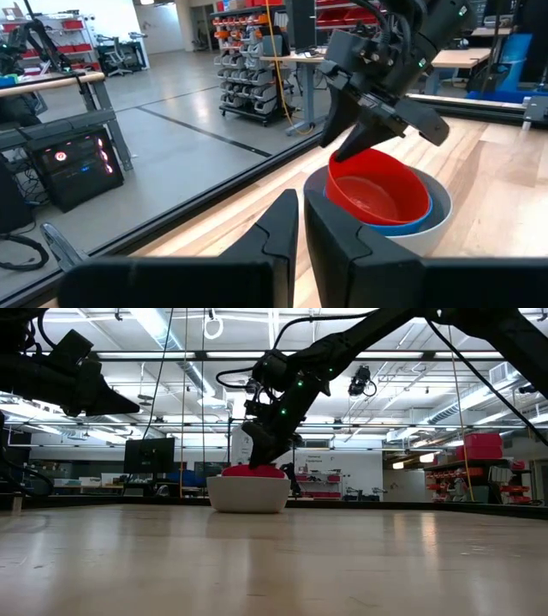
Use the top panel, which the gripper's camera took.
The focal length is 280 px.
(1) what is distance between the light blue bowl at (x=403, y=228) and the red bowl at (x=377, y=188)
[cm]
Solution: Just about 9.0 centimetres.
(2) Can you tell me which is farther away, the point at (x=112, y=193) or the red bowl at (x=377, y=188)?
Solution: The point at (x=112, y=193), it's more distant.
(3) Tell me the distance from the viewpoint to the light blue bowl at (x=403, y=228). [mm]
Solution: Its depth is about 244 millimetres.
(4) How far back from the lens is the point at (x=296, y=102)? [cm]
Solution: About 327.6 centimetres from the camera.
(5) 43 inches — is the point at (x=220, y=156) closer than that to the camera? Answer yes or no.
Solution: no
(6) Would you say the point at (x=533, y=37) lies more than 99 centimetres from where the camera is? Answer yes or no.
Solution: yes
